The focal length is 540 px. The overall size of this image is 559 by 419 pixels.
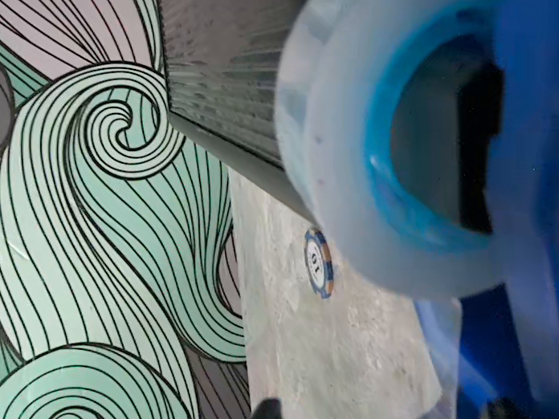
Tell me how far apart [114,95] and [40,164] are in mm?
94

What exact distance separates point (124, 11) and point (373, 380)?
455 millimetres

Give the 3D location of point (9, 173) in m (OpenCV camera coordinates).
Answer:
(-0.257, -0.039, 0.582)

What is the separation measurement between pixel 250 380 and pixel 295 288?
0.25m

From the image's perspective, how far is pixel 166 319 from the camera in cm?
66.3

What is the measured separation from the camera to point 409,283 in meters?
0.07

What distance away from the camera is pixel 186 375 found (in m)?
0.69

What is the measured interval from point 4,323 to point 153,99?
25.0cm

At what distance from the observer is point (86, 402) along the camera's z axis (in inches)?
25.77

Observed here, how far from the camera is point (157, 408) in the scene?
0.68 metres

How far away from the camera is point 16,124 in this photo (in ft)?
1.89

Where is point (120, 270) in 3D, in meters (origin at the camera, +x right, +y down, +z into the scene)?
(-0.163, 0.054, 0.636)

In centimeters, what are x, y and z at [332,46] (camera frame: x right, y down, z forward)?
(0.7, -1.9, 6.5)

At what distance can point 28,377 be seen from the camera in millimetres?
631

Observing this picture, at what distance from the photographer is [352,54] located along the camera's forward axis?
0.07 meters

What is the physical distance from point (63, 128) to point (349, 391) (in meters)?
0.41

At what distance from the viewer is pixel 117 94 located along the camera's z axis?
0.60m

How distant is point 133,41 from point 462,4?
57.2 centimetres
